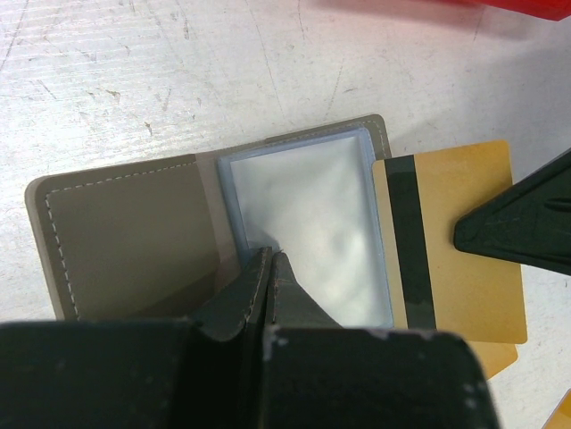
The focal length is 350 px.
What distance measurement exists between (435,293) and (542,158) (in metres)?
0.112

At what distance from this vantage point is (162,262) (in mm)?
141

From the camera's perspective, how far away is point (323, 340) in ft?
0.105

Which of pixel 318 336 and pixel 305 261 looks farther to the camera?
pixel 305 261

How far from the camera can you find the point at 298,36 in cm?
15.2

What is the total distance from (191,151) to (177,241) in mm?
37

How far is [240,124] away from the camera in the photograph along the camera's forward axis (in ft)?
0.490

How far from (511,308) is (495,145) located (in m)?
0.066

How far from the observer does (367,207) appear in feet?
0.527

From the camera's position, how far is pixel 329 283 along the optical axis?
16.2cm

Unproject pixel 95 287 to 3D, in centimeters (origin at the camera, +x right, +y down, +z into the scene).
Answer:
(-7.2, 2.6, 13.3)

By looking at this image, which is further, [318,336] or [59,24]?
[59,24]

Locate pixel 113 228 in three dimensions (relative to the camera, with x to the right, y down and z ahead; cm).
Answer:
(-6.6, 0.4, 13.5)

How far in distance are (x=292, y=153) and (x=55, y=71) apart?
95 mm

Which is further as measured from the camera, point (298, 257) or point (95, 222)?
point (298, 257)

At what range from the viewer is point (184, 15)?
0.139 meters

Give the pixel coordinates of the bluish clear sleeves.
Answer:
(307, 214)

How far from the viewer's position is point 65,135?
132 millimetres
